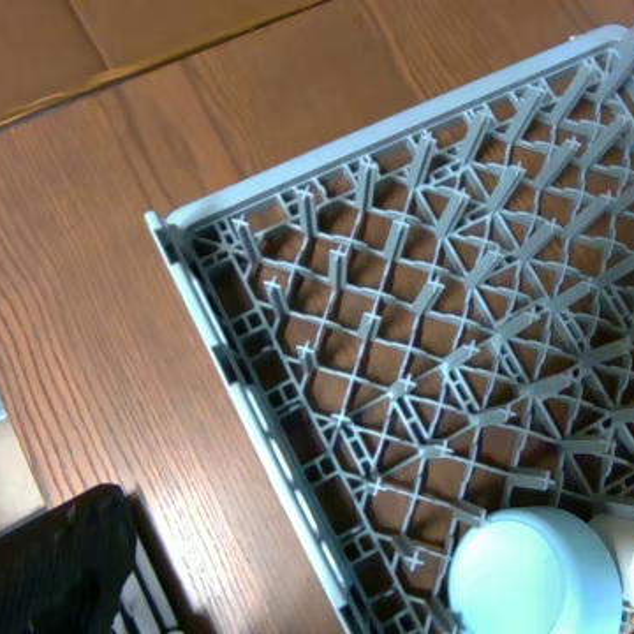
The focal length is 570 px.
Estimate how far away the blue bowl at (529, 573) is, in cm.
38.0
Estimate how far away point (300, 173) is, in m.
0.518
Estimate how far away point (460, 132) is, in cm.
55.7
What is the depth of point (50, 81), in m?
0.523
